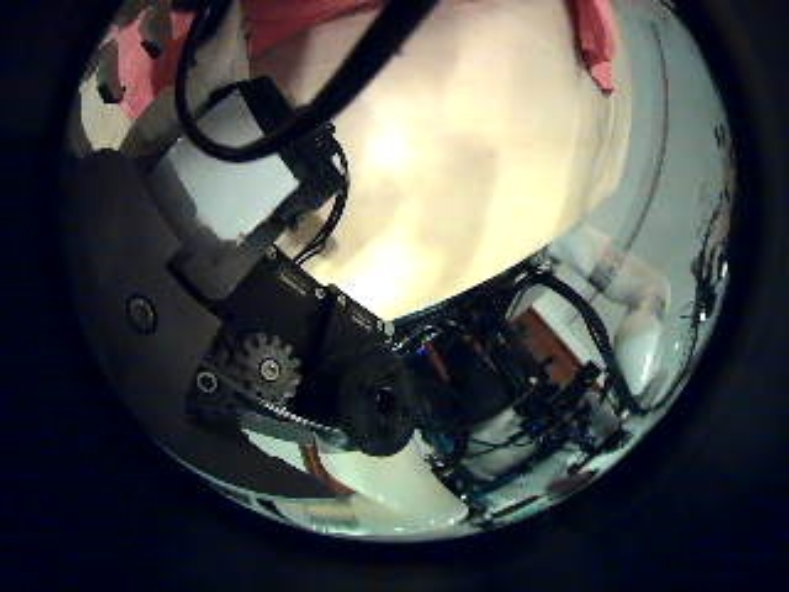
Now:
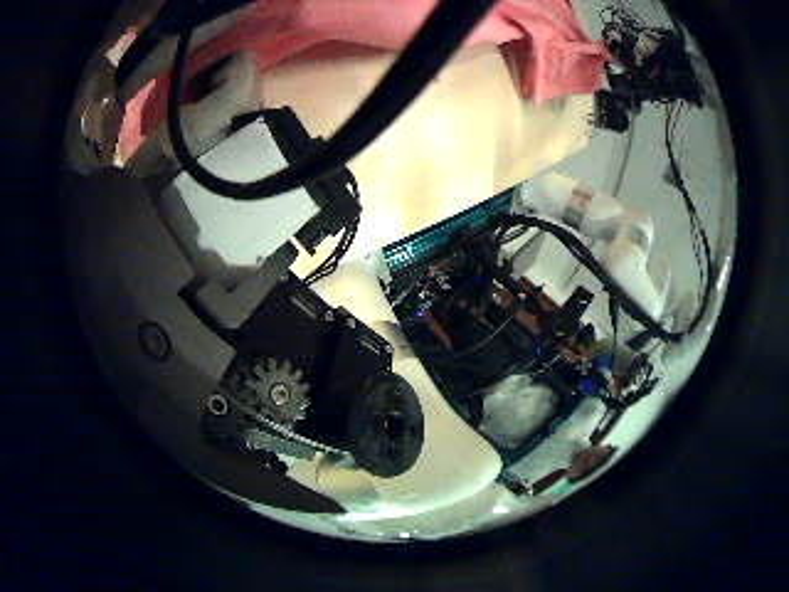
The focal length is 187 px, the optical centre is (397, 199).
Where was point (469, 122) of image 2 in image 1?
[517, 189]
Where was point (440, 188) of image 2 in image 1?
[465, 267]
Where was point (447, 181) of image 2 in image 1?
[475, 258]
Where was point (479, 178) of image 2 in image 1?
[512, 249]
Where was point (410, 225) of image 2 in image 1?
[422, 304]
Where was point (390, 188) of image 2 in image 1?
[403, 275]
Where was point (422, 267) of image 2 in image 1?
[430, 320]
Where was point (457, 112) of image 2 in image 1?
[505, 178]
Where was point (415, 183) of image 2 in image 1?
[436, 267]
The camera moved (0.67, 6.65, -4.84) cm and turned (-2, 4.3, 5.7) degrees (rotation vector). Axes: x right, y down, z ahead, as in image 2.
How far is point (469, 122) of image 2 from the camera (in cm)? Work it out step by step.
In image 1: (517, 189)
Lens distortion: too large to triangulate
Depth by eye: about 20.0 cm
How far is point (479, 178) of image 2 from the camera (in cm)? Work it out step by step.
In image 1: (512, 249)
Lens distortion: too large to triangulate
Depth by eye: about 24.8 cm
